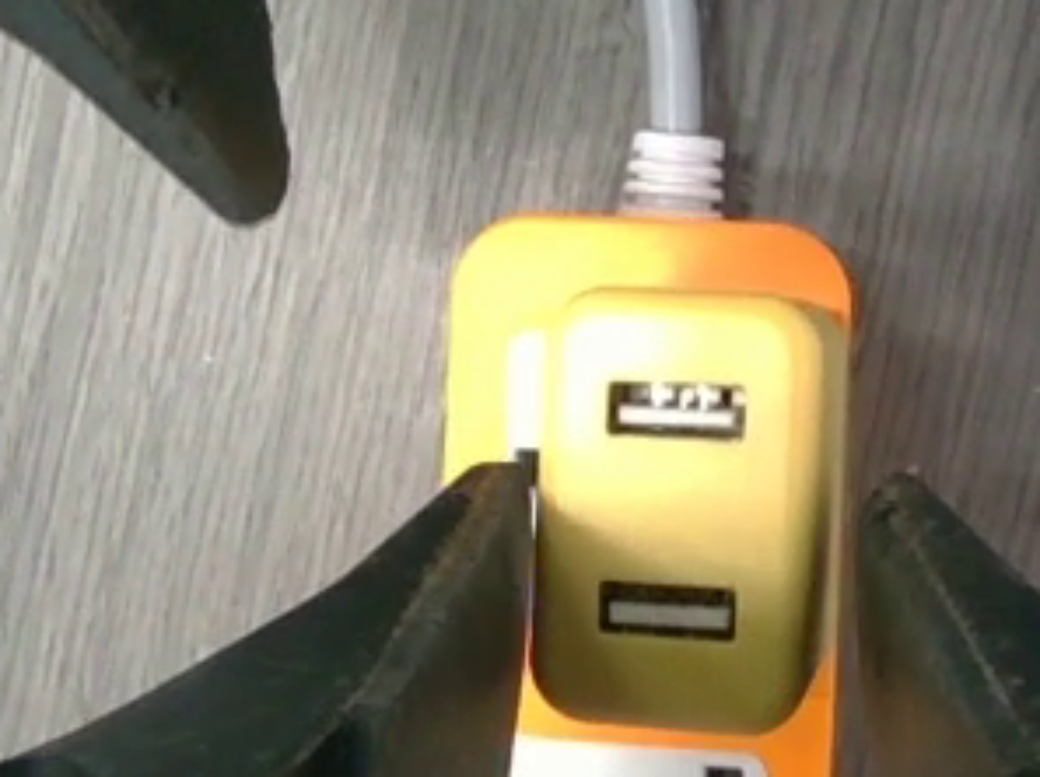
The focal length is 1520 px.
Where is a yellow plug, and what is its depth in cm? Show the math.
Position in the image: (695, 379)
Endpoints: (673, 729), (701, 296)
Size in the image = √((701 − 673)² + (729 − 296)²) = 434 px
Physical size ≈ 3.9 cm
Depth = focal length × physical size ÷ size in the image = 1520 × 3.9 ÷ 434 = 13.7 cm
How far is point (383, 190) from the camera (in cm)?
21.7
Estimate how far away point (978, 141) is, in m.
0.21
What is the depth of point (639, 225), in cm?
18.1
